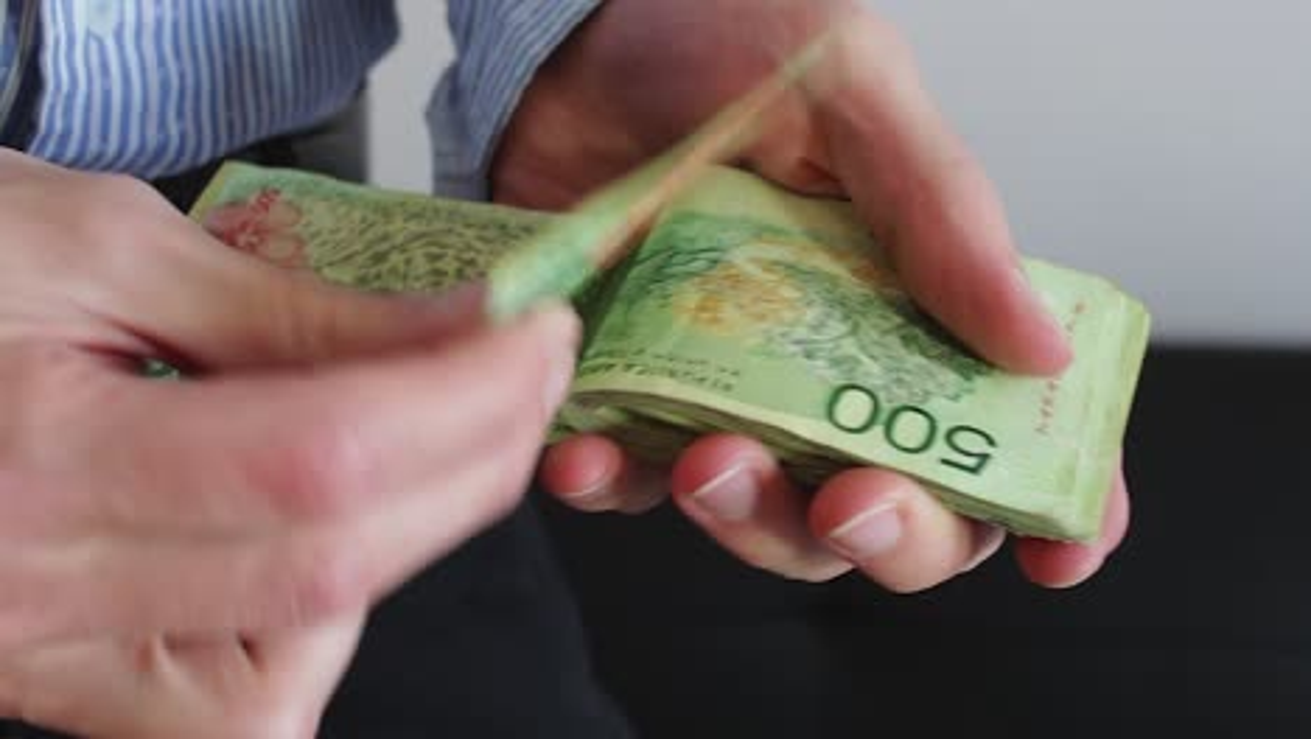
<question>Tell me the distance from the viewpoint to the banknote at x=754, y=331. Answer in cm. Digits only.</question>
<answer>37.8</answer>
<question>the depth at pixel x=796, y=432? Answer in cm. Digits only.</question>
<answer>36.4</answer>
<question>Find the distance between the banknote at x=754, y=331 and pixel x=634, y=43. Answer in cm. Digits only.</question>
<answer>8.7</answer>
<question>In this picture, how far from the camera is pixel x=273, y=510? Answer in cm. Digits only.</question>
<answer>27.4</answer>
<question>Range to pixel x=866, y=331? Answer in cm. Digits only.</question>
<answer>38.6</answer>
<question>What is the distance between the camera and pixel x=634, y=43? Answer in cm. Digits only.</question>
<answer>44.4</answer>
